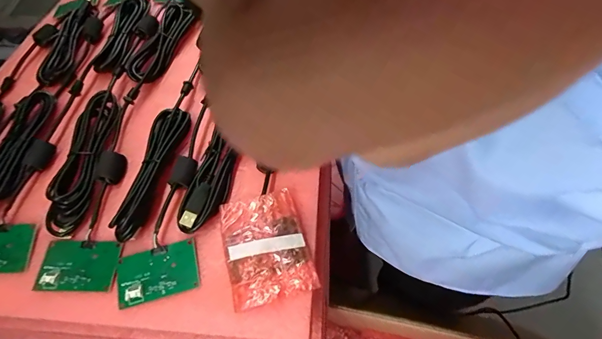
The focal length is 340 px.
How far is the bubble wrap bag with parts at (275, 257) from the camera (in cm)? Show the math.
Edge pixels: (249, 199), (277, 299)
Physical span ≈ 9.3 cm
Span in pixels = √((277 − 249)² + (299 − 199)²) = 104 px
Distance = focal length × physical span ÷ span in pixels = 340 × 9.3 ÷ 104 = 30.4 cm
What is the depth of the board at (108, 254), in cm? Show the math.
Edge pixels: (166, 109), (67, 290)
Physical span ≈ 20.5 cm
Span in pixels = √((166 − 67)² + (290 − 109)²) = 206 px
Distance = focal length × physical span ÷ span in pixels = 340 × 20.5 ÷ 206 = 33.8 cm
